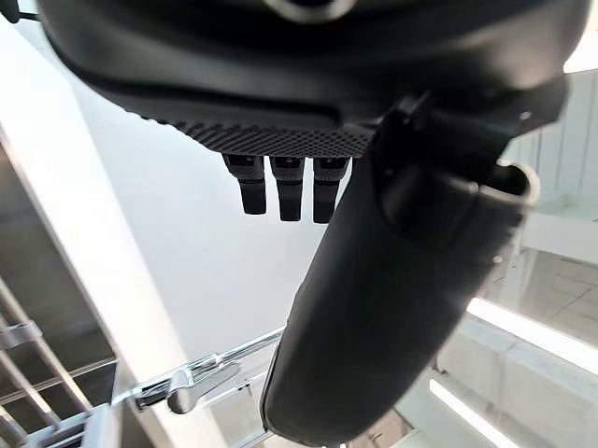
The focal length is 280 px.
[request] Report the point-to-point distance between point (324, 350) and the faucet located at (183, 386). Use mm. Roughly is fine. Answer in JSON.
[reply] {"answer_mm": 491}
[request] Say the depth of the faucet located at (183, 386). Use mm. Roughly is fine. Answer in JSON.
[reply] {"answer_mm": 448}
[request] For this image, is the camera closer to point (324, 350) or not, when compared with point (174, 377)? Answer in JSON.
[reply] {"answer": true}
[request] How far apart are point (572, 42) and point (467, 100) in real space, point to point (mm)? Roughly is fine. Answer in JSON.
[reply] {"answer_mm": 14}
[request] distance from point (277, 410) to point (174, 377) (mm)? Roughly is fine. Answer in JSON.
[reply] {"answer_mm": 526}
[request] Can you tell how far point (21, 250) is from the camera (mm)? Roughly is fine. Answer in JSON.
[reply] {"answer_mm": 322}
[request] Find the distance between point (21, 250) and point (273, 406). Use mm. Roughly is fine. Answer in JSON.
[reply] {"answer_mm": 412}
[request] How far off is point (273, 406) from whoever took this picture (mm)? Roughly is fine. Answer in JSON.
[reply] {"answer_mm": 78}
